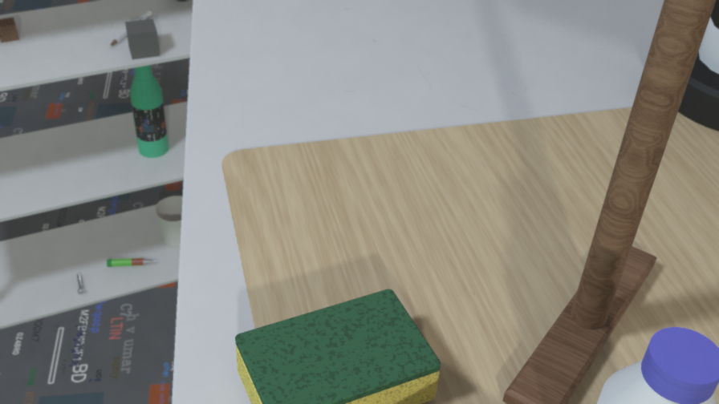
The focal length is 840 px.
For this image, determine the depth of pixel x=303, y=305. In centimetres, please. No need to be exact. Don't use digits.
fifty-two centimetres

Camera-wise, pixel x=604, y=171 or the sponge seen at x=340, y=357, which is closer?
the sponge seen at x=340, y=357

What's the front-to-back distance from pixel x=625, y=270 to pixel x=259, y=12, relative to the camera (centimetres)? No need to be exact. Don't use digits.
twenty-eight centimetres

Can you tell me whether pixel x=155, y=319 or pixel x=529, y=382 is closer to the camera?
pixel x=529, y=382

